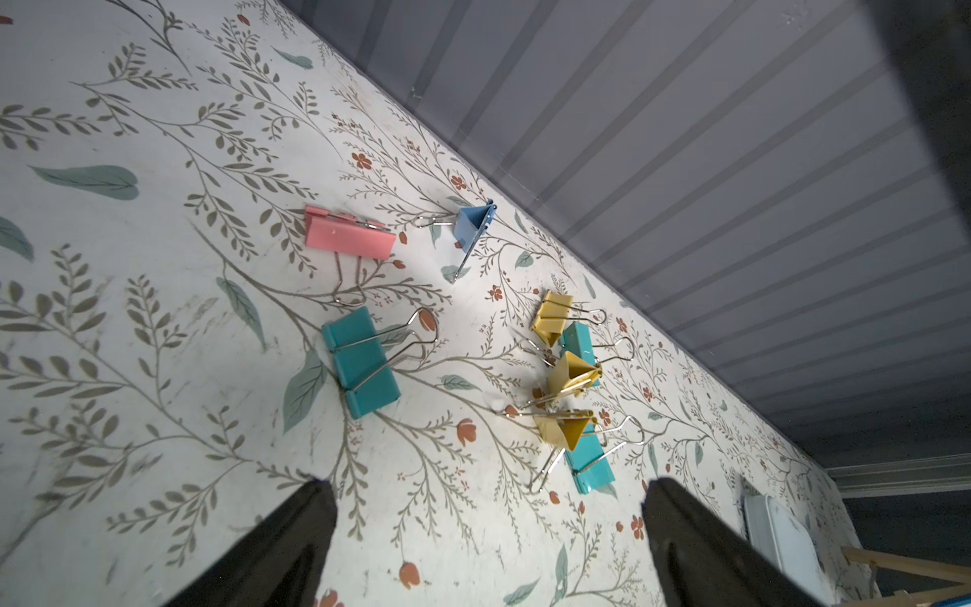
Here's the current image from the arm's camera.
Where does the yellow binder clip @ (551,317) sit laterally compared with the fingertips? (Unit: cm) Just the number. Use signs: + is right.
=> 6
Compared with the jaws, is the pink binder clip @ (339,232) on the left or the right?
=> left
What distance along the pointing axis separates the jaws from the blue binder clip @ (362,365)? (Unit: cm) Just the number.
=> 9
Along the gripper's pointing direction, would the pink binder clip @ (339,232) lie beyond a 18 cm advance? (Y/N)
=> N.
Should the TCP slide left or right to align with the blue binder clip @ (362,365)?
=> left
Depth reading at the yellow binder clip @ (551,317)? (Unit: cm) Just the number.
=> 30
In the gripper's own frame, what's the up/down move from the current aim to the pink binder clip @ (339,232)? (Unit: cm) Just the number. Use signs: + is down.
=> -3
